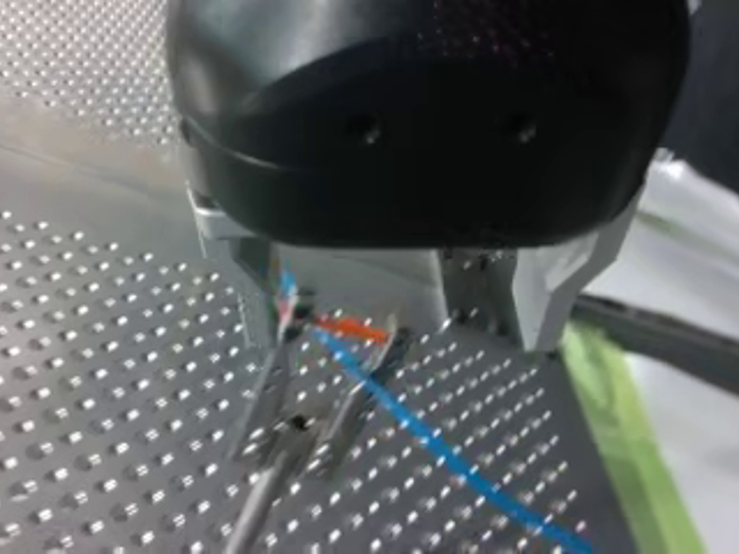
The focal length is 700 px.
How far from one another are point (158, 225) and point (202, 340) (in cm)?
10.2

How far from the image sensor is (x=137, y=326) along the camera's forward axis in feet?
1.204

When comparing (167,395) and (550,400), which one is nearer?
(167,395)

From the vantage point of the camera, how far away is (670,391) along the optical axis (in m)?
0.512

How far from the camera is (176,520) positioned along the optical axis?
0.293 m

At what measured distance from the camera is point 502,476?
15.07 inches

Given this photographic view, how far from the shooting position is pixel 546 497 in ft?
1.261

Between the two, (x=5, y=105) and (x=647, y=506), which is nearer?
(x=647, y=506)

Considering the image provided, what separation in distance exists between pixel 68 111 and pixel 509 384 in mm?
362

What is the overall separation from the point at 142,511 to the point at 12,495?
0.050 metres

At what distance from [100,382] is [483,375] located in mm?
234

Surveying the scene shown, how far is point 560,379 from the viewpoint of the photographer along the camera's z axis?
476 mm

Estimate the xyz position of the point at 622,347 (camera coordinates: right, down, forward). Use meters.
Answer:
(0.193, 0.054, 0.542)

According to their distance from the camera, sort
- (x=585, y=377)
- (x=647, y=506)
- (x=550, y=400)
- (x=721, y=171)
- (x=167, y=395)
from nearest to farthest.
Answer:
(x=167, y=395)
(x=647, y=506)
(x=550, y=400)
(x=585, y=377)
(x=721, y=171)

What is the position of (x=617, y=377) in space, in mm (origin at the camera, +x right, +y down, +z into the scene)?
(174, 71, 497)

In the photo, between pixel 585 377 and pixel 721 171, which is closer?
pixel 585 377

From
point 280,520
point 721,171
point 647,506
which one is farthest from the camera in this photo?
point 721,171

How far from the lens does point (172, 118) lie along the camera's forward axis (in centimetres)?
55.0

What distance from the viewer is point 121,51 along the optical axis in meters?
0.607

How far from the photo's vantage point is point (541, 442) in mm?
419

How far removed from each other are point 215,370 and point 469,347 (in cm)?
17.8

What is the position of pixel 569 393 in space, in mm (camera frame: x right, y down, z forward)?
(132, 77, 467)

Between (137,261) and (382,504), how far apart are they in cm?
19.7
